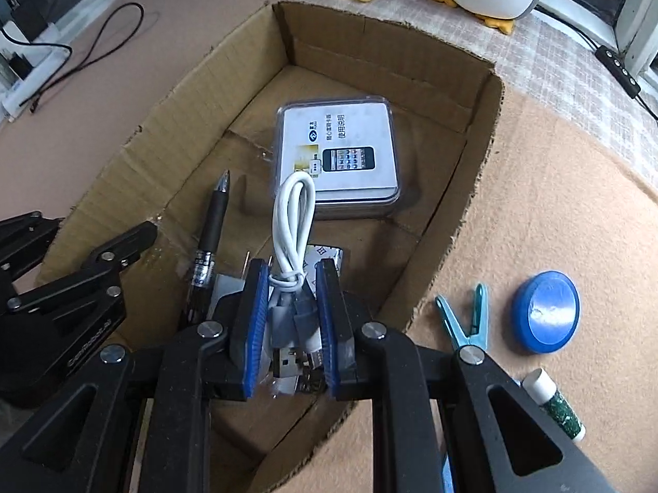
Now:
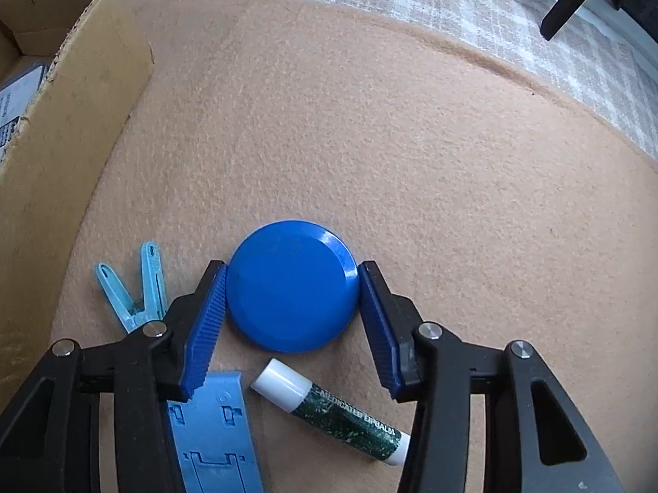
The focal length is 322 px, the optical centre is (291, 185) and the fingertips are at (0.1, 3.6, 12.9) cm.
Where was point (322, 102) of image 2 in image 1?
[572, 203]
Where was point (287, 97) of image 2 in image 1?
[555, 194]
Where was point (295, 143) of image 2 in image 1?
[560, 229]
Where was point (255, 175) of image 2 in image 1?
[540, 247]
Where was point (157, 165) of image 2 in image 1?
[479, 224]
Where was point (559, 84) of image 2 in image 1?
out of view
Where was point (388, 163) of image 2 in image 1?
[600, 252]
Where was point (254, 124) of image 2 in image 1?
[539, 209]
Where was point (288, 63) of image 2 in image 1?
[554, 167]
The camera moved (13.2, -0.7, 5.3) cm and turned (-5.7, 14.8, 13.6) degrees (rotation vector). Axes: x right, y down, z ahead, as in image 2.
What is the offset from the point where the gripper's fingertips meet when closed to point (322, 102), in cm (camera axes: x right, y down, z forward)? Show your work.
In image 1: (572, 203)
Lens distortion: too large to triangulate
Depth ≈ 15.1 cm
Right of the camera = (x − centre x) × depth ÷ focal length = (322 − 291) × 15.1 ÷ 322 = 1.5 cm
Down from the camera = (y − centre y) × depth ÷ focal length = (102 − 185) × 15.1 ÷ 322 = -3.9 cm
From the fingertips = (right, down, depth) − fingertips = (1.5, -3.9, 15.1) − (0.1, 3.6, 12.9) = (1.4, -7.5, 2.2) cm
Between the fingers? no
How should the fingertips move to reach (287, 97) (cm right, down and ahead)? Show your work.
In image 1: (555, 194)
Lens distortion: too large to triangulate
Depth ≈ 15.2 cm
Right of the camera = (x − centre x) × depth ÷ focal length = (287 − 291) × 15.2 ÷ 322 = -0.2 cm
Down from the camera = (y − centre y) × depth ÷ focal length = (97 − 185) × 15.2 ÷ 322 = -4.2 cm
From the fingertips = (right, down, depth) − fingertips = (-0.2, -4.2, 15.2) − (0.1, 3.6, 12.9) = (-0.3, -7.8, 2.3) cm
Between the fingers? no
